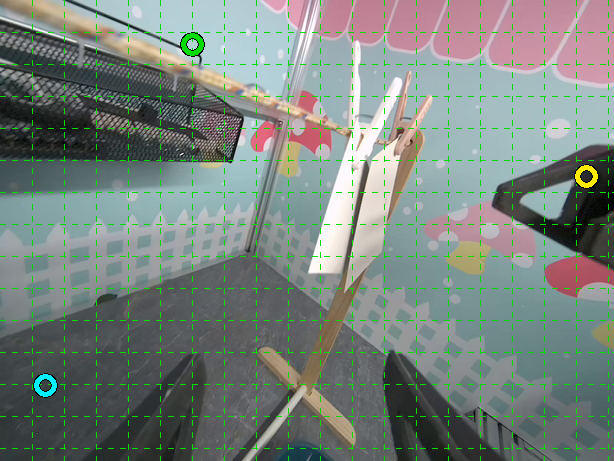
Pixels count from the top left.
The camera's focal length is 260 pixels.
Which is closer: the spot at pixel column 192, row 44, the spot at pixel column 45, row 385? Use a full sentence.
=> Of the spot at pixel column 45, row 385 and the spot at pixel column 192, row 44, the one nearer the lens is the spot at pixel column 45, row 385.
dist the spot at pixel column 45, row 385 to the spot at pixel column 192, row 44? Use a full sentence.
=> Measured point to point, the spot at pixel column 45, row 385 and the spot at pixel column 192, row 44 are 582 millimetres apart.
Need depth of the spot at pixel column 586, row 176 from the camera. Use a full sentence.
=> From the lens, the spot at pixel column 586, row 176 is about 174 millimetres away.
